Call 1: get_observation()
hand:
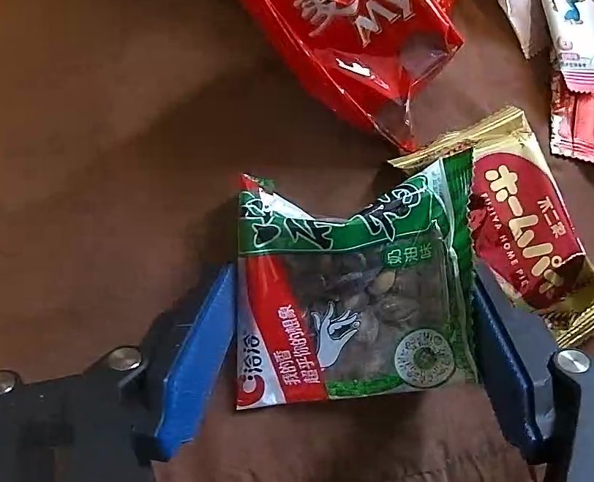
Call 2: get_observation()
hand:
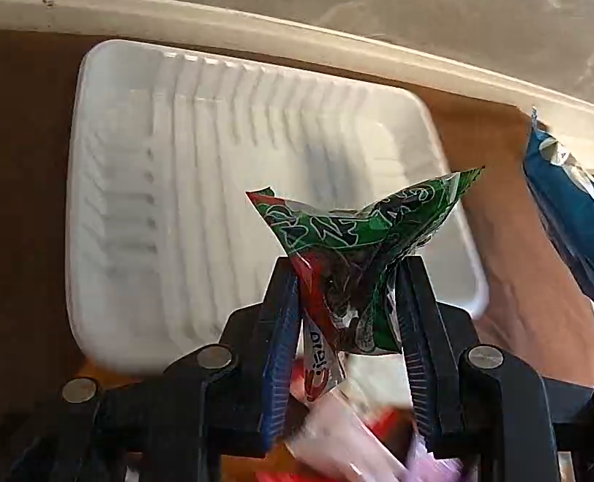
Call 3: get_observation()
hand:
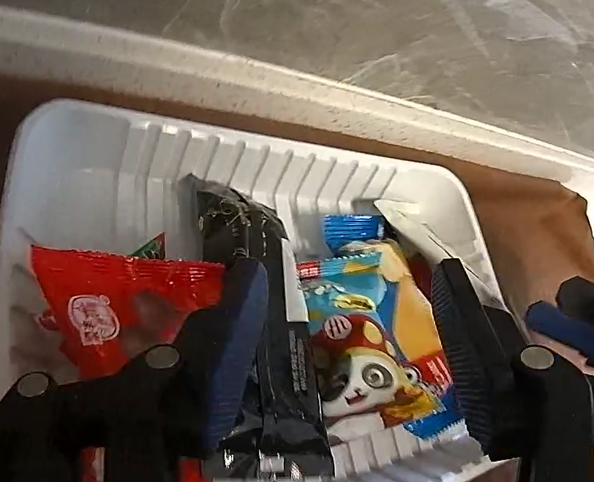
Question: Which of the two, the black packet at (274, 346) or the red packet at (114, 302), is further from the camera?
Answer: Looks like the black packet.

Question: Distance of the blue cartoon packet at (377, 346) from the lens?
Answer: 7.5 inches or so.

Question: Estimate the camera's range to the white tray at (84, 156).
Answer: It's 7.8 inches away.

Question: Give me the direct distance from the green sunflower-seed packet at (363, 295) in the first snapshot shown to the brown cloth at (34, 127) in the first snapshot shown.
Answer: roughly 5.1 inches

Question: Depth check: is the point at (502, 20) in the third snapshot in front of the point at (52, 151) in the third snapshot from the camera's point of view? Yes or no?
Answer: No

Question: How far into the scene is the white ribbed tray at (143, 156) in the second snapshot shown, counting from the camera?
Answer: Its depth is about 11.0 inches.

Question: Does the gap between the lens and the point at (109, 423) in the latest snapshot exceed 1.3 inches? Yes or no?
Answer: Yes

